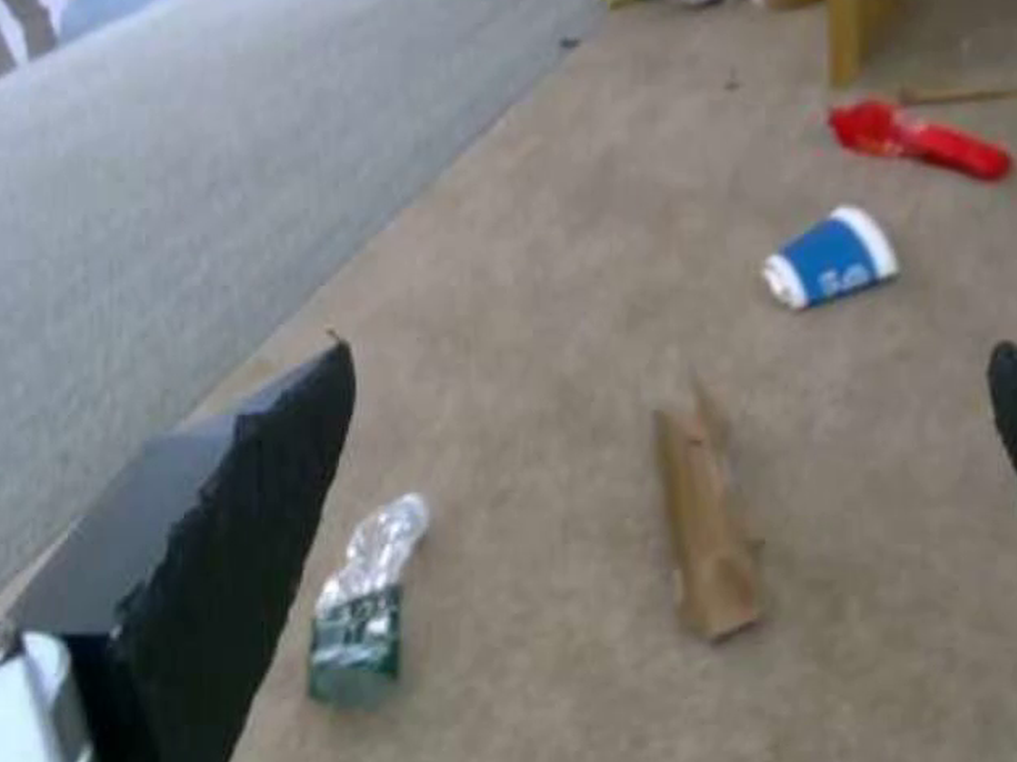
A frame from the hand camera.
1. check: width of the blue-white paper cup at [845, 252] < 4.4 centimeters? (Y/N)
N
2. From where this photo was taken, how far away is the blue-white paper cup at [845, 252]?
Along the camera's viewing axis, the blue-white paper cup at [845, 252] is 81.2 centimeters out.
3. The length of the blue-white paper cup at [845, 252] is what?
Taking its longest dimension, the blue-white paper cup at [845, 252] measures about 12.3 centimeters.
